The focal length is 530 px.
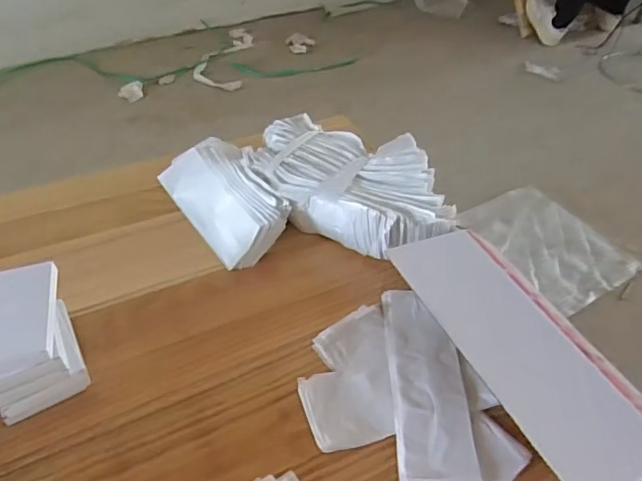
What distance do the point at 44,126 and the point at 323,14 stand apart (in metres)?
1.369

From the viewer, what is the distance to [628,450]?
0.492 metres

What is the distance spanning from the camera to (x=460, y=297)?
0.592 metres

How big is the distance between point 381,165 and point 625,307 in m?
0.961

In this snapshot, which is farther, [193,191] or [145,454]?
[193,191]

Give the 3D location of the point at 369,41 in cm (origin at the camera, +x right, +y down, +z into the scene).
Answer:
(21.0, -86.7, 231.6)

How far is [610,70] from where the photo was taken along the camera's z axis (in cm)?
241.9

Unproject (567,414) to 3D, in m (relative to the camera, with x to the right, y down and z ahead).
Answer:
(0.231, 0.163, 0.507)

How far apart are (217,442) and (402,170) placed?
0.446 metres

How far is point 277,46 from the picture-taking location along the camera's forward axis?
7.734ft

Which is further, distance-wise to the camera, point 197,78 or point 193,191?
point 197,78

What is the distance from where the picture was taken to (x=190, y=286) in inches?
28.12

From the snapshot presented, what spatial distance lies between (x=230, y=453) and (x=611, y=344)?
44.99 inches

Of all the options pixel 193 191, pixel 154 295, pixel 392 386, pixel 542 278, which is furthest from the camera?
pixel 542 278

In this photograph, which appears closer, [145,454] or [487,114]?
[145,454]

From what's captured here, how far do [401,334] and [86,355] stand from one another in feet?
1.268

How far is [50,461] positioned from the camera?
1.810ft

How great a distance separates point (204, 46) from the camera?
7.935 feet

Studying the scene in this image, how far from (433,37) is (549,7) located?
1.874 ft

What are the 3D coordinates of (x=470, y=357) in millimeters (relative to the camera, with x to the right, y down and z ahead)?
(153, 120, 550)

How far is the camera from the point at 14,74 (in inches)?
88.64

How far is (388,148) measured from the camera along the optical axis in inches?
32.45

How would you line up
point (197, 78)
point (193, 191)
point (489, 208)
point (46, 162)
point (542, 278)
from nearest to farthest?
point (193, 191) → point (542, 278) → point (489, 208) → point (197, 78) → point (46, 162)
